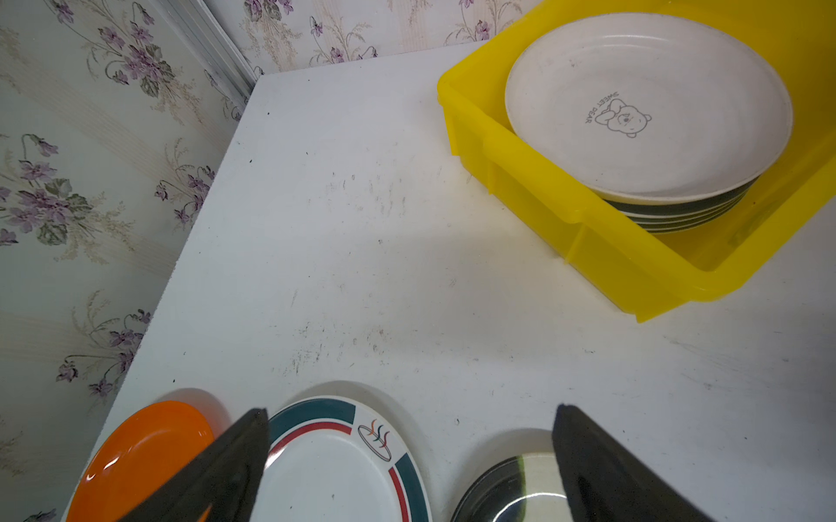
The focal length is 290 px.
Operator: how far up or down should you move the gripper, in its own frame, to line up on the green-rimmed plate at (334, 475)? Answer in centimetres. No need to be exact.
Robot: It's 17cm down in the gripper's frame.
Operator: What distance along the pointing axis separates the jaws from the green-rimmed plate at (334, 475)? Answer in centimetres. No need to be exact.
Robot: About 8cm along the axis.
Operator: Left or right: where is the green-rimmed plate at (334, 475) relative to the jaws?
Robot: Going by the photo, left.
